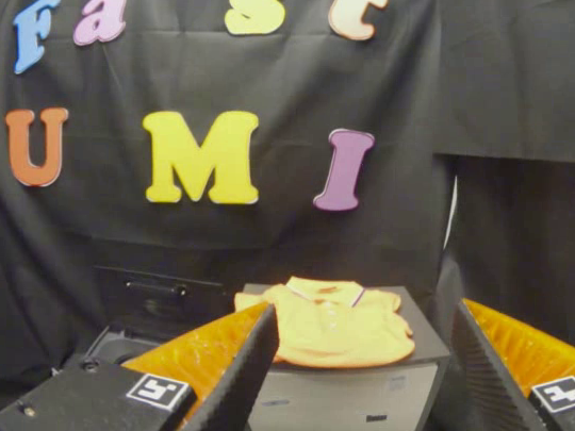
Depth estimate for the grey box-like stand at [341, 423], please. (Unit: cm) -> 54.7 centimetres
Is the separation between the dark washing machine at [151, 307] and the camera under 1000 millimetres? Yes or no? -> yes
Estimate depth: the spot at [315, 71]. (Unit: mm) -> 977 millimetres
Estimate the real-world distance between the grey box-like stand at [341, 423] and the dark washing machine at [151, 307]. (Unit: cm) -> 55.8 centimetres
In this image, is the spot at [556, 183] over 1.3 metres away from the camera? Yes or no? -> no
